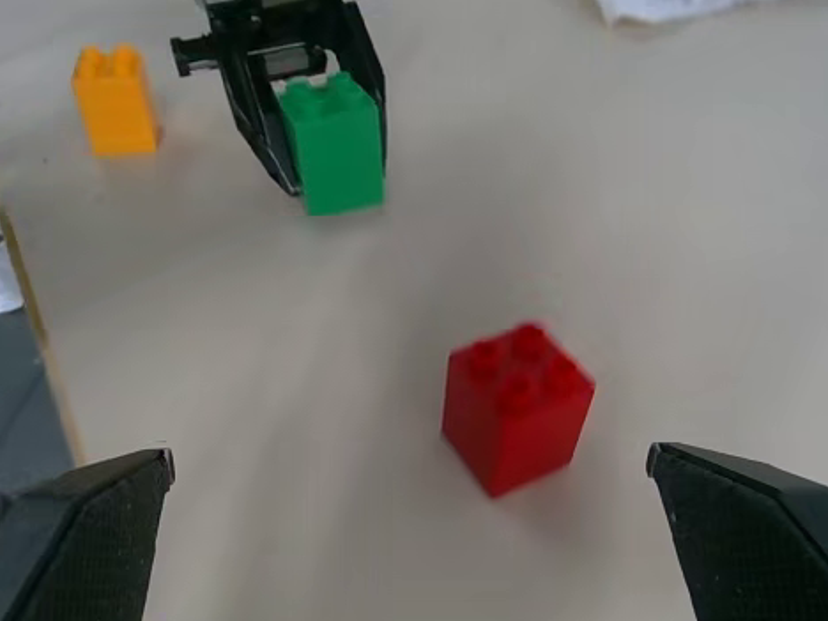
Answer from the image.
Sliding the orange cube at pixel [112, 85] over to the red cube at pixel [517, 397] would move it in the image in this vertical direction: down.
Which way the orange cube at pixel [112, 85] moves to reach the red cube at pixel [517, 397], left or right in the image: right.
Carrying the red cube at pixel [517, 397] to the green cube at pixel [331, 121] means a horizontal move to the left in the frame.
